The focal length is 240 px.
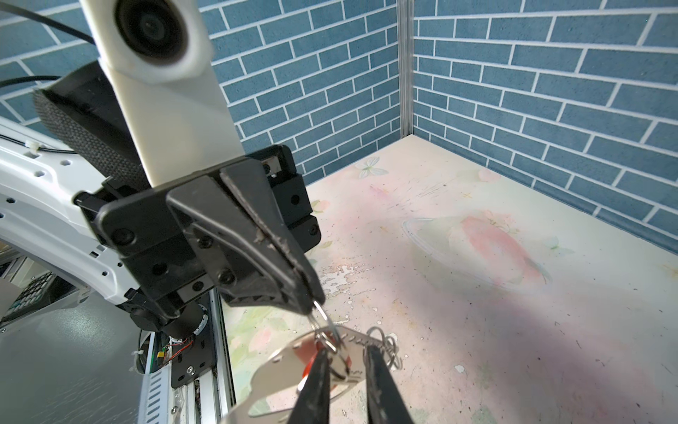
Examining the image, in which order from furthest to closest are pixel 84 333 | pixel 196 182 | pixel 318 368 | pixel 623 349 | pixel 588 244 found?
pixel 84 333, pixel 588 244, pixel 623 349, pixel 196 182, pixel 318 368

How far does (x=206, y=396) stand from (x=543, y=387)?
482 millimetres

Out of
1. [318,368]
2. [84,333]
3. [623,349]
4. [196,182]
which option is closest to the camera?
[318,368]

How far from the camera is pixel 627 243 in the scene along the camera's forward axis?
0.42 metres

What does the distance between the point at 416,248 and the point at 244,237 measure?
1.464 feet

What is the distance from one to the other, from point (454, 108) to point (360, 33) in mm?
323

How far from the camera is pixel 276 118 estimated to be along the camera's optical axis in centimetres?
64.4

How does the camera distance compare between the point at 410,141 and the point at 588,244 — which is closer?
the point at 588,244

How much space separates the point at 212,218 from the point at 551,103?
0.63 metres

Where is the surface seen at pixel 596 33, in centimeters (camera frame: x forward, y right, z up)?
(38.0, 40.0, 28.2)

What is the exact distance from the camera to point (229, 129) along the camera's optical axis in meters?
0.13

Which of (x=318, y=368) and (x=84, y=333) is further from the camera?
(x=84, y=333)

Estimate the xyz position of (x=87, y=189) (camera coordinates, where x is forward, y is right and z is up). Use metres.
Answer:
(0.184, -0.199, 0.024)

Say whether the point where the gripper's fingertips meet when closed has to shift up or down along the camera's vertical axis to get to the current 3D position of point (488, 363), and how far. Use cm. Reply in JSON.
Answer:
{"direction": "down", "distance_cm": 13.5}

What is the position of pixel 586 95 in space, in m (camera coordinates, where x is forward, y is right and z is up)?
(0.422, 0.427, 0.210)

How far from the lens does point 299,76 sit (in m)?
0.62

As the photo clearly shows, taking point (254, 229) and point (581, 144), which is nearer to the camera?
point (254, 229)

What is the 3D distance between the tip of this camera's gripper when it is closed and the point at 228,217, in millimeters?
70

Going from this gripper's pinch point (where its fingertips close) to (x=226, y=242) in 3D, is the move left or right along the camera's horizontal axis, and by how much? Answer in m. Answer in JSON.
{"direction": "left", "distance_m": 0.046}

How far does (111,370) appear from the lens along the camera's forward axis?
434mm

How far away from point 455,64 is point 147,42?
0.71 meters

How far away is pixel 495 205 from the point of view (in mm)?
536

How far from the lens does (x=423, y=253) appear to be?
1.581ft

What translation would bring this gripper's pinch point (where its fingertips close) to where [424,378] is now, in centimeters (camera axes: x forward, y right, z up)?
(24.3, 11.3, -15.7)

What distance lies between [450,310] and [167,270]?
1.314ft

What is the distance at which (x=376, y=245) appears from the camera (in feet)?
1.71

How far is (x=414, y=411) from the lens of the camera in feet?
1.04
